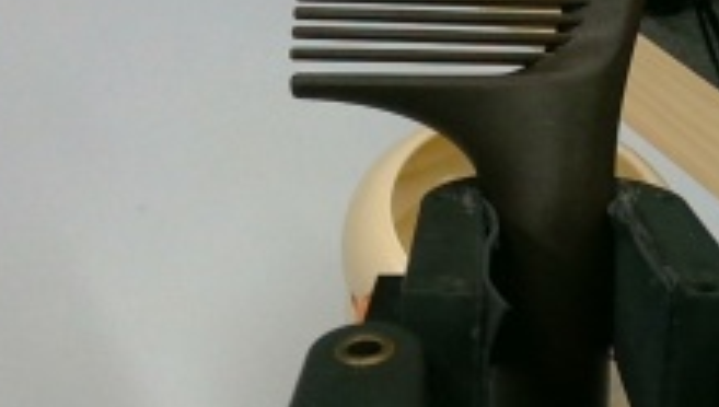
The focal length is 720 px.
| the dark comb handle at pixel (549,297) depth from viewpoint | 8 centimetres. |
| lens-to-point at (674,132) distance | 38 centimetres. |
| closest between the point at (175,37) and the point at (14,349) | The point at (14,349). |
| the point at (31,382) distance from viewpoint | 27 centimetres. |
